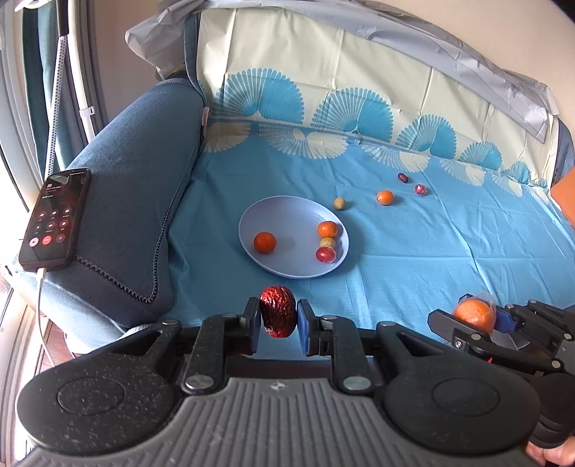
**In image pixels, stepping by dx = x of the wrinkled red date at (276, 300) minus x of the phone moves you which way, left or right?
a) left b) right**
b) right

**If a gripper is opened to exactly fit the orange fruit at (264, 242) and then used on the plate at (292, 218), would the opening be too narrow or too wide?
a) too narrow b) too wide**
a) too narrow

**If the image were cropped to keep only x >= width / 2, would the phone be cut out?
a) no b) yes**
b) yes

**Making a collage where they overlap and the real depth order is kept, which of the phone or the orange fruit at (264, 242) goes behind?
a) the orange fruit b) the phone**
a) the orange fruit

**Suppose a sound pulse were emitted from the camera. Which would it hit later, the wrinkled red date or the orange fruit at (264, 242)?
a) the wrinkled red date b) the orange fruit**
b) the orange fruit

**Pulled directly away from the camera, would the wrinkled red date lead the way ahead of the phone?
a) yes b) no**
b) no

